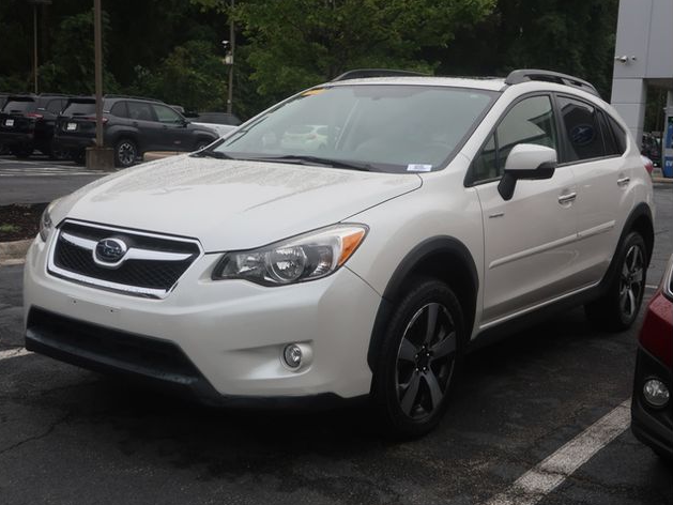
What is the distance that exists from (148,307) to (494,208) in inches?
72.8

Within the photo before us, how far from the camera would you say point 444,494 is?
3.30 meters

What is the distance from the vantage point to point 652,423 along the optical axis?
314 cm

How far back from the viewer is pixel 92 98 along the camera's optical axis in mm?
20525

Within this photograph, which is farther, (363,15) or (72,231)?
(363,15)

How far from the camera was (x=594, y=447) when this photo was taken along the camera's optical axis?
384 cm

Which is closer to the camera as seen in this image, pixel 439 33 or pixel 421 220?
pixel 421 220

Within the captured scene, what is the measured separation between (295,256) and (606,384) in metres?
2.38

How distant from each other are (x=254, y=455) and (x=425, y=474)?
723mm

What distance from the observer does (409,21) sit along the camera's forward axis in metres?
18.8

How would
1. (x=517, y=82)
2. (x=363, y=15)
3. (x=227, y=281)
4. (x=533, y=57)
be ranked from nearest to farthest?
(x=227, y=281), (x=517, y=82), (x=363, y=15), (x=533, y=57)

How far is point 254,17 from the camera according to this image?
1869 centimetres

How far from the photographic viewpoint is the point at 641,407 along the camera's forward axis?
3205mm

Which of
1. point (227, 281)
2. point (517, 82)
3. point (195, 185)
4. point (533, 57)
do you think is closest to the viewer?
point (227, 281)

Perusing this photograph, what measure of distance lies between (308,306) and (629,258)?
337cm

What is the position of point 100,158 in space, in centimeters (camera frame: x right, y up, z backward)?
(-526, 208, -1887)

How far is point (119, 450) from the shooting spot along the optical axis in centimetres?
357

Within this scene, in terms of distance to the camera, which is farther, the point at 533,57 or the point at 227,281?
the point at 533,57

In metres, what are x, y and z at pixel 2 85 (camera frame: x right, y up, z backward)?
(-14.08, 7.06, -35.76)

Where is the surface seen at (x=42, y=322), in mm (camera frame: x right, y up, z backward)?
(-1277, -304, -3679)

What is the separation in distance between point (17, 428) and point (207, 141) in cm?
1862

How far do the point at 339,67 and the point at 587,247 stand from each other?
49.1 feet

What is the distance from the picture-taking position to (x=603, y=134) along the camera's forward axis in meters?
5.73
